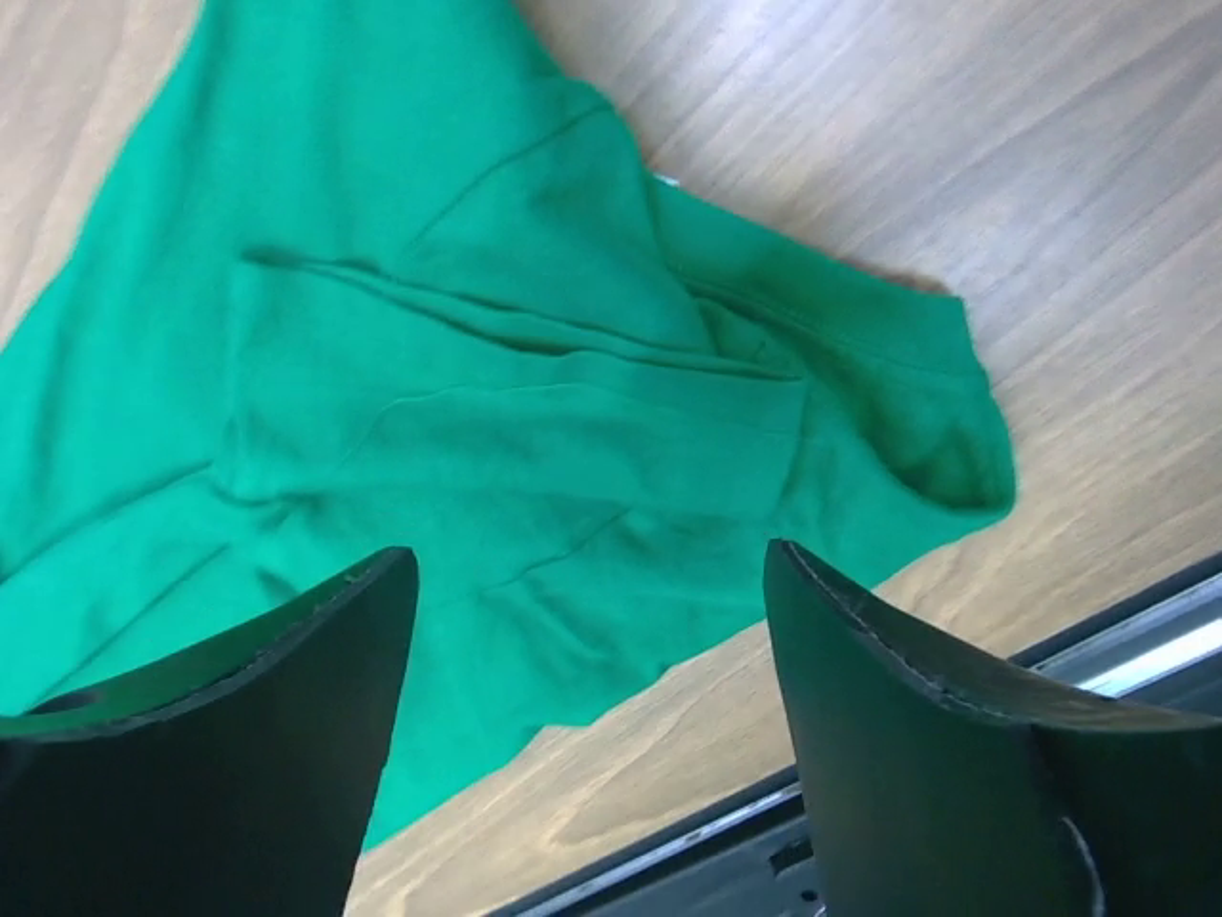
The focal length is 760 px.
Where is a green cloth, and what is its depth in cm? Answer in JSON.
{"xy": [384, 295], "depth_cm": 23.0}
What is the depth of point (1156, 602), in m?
0.22
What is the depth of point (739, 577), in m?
0.24
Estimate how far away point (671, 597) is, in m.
0.25
